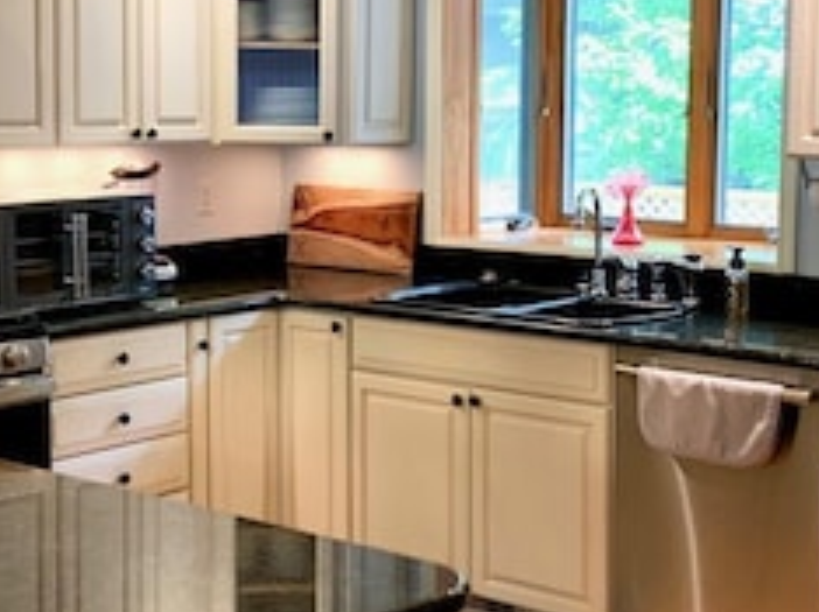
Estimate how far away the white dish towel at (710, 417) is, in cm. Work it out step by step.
Opposite edges: (635, 409), (781, 429)
True span ≈ 34.6 cm
Span in the image = √((781 − 635)² + (429 − 409)²) = 147 px
Focal length ≈ 1700 px
Depth = focal length × true span / span in the image = 1700 × 34.6 / 147 = 400.1 cm
